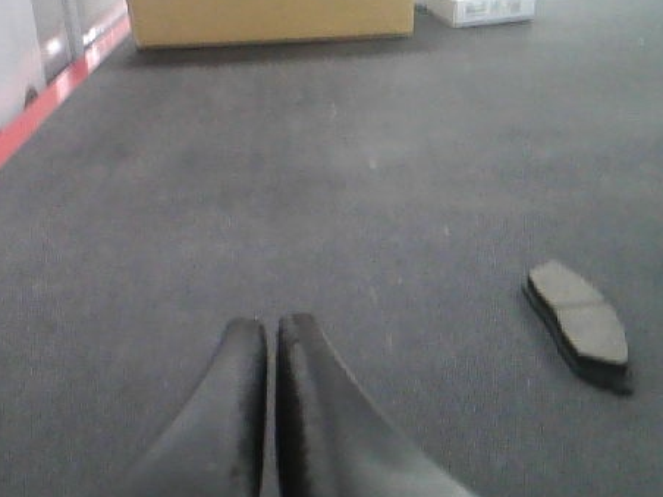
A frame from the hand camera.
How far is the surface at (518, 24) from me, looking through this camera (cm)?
118.9 centimetres
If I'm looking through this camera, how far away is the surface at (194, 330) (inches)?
17.6 inches
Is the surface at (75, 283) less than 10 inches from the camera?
no
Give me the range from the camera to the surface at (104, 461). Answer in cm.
35.6 centimetres
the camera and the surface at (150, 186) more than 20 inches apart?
yes
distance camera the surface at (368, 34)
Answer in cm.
114.7 centimetres
